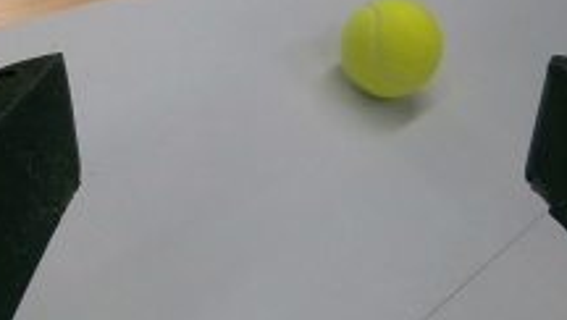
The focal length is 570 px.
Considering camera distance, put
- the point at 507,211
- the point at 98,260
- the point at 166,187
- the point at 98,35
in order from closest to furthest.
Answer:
the point at 98,260, the point at 166,187, the point at 507,211, the point at 98,35

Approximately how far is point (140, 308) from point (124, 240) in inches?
1.48

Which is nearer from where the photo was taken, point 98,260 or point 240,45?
point 98,260

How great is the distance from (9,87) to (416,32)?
0.991 ft

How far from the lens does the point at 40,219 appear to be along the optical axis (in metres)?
0.088

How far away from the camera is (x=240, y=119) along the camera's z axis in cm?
35.2

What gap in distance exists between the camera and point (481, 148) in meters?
0.384

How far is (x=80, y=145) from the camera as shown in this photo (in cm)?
31.3

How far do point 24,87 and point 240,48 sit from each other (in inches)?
12.70

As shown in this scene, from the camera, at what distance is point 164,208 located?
0.977 feet

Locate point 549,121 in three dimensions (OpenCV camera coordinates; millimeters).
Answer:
(45, -7, 98)

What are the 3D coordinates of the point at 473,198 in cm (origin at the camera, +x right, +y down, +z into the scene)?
(11.6, 2.3, 35.2)

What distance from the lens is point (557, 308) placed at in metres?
0.312

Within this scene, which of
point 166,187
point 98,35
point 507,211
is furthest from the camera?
point 98,35

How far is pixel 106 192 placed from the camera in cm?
29.6

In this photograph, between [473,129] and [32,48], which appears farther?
[473,129]

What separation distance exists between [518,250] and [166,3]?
0.290 meters

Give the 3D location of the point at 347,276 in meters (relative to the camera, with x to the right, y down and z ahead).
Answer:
(0.032, 0.059, 0.294)

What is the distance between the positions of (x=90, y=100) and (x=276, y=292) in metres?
0.160

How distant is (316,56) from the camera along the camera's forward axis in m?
0.411

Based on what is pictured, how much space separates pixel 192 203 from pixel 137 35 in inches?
5.73

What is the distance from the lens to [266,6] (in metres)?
0.440
